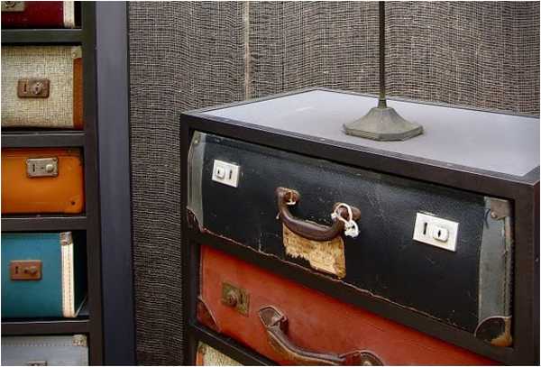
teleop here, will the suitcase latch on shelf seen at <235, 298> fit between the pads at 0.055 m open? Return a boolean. True
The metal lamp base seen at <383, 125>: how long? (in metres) About 0.14 m.
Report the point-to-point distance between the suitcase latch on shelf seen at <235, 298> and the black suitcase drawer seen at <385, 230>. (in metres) About 0.43 m.
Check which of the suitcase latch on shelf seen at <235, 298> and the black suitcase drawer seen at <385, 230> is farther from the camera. The suitcase latch on shelf.
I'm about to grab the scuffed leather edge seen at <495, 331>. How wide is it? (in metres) About 0.05 m.
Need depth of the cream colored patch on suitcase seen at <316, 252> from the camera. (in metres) About 2.02 m.
